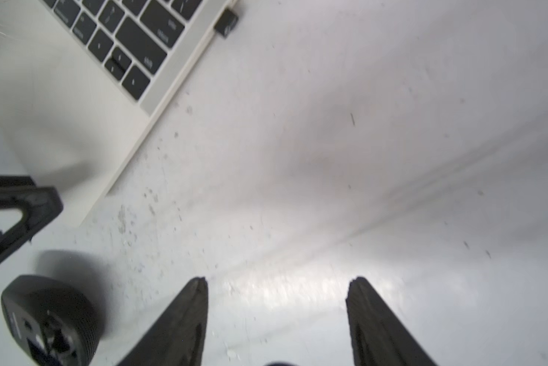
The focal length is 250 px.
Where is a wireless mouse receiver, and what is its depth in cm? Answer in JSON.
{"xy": [226, 22], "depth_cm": 14.8}
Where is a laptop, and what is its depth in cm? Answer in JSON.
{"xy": [58, 88], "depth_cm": 18.9}
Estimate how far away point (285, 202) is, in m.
0.146
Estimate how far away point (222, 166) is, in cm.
15.7
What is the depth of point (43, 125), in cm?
19.7
